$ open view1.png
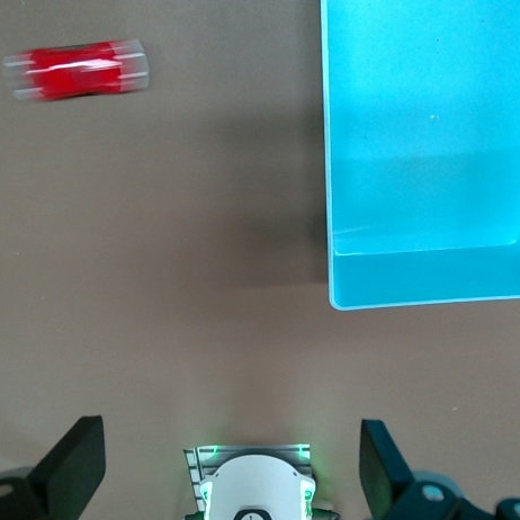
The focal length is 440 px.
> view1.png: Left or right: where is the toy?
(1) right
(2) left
2
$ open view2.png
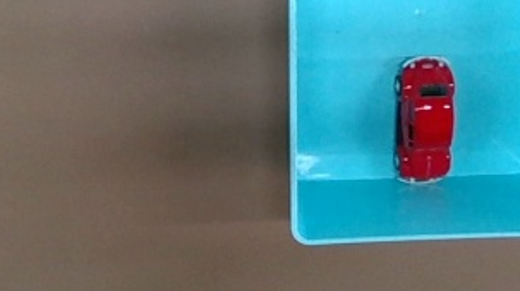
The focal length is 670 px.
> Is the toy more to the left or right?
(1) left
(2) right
2
